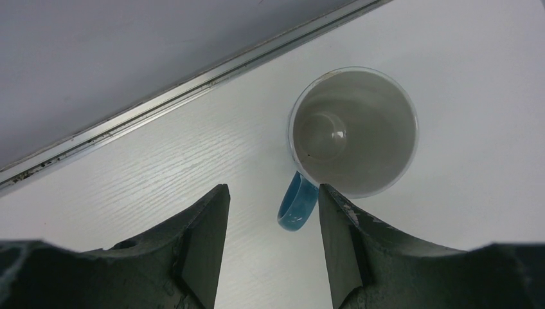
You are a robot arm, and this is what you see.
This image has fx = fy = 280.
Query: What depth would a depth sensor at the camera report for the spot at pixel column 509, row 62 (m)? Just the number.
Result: 0.284
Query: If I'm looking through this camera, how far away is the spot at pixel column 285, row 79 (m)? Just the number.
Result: 0.271
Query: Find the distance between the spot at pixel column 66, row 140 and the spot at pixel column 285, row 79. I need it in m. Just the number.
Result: 0.240
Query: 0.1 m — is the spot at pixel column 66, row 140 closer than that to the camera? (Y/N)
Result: N.
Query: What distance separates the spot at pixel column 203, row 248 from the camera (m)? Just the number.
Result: 0.095
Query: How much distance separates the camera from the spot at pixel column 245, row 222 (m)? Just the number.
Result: 0.272
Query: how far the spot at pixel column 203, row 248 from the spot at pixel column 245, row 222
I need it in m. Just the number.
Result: 0.180
